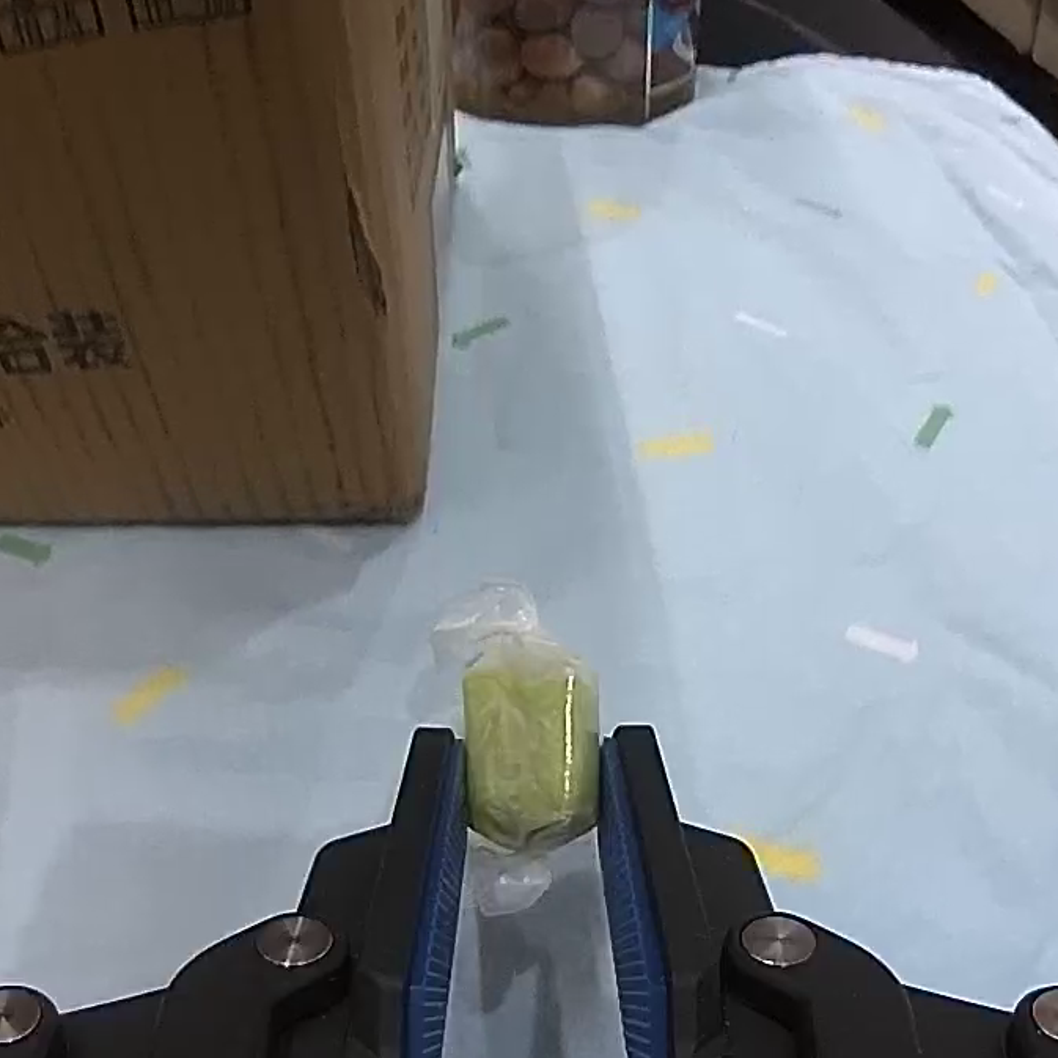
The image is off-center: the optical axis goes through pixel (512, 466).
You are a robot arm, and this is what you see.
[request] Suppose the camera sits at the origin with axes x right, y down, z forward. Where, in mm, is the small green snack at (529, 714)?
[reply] (0, 26, 114)
